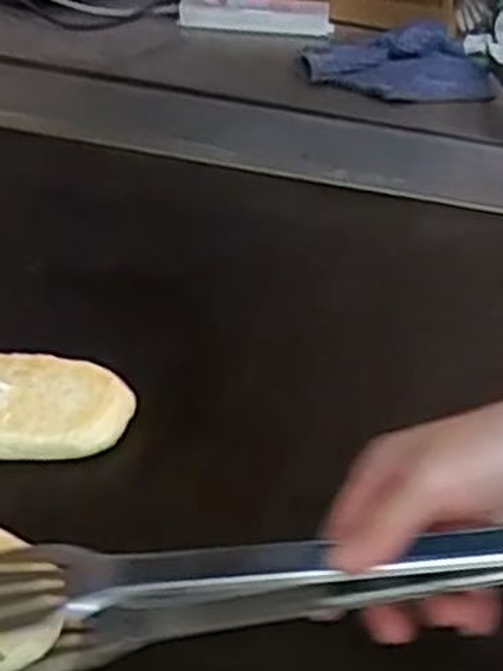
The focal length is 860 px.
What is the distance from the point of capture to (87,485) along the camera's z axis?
0.482 m

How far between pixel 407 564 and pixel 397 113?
2.580 feet

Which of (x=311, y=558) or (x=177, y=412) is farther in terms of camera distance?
(x=177, y=412)

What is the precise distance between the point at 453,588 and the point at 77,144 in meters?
0.523

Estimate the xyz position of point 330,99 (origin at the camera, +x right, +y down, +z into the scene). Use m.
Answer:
(0.100, -0.280, 1.063)

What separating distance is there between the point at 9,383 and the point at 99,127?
0.336 metres

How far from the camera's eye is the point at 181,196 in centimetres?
68.4

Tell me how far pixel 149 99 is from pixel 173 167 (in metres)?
0.109

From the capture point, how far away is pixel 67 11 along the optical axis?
128.4cm

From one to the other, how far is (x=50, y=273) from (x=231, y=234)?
0.129 meters

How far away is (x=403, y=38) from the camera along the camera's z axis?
117.2 cm

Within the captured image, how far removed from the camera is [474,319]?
0.593 meters

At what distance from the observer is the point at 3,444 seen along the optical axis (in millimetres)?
486

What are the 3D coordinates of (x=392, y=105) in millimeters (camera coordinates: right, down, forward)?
(175, -278, 1064)

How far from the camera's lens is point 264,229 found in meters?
0.656

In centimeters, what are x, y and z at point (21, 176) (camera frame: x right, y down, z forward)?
(-17.2, -12.0, 71.7)

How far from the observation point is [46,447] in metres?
0.484

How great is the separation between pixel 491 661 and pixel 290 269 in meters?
0.330

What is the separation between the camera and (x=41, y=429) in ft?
1.599
